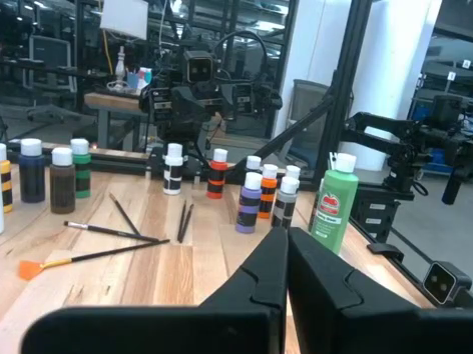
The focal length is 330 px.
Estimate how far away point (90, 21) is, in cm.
401.8
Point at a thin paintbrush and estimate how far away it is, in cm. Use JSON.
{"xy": [112, 196], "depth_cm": 59.3}
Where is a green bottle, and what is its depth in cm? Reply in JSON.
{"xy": [335, 200], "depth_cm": 46.8}
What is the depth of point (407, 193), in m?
0.892
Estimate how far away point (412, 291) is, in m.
0.462
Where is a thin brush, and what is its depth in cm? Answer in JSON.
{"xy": [30, 268], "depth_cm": 36.9}
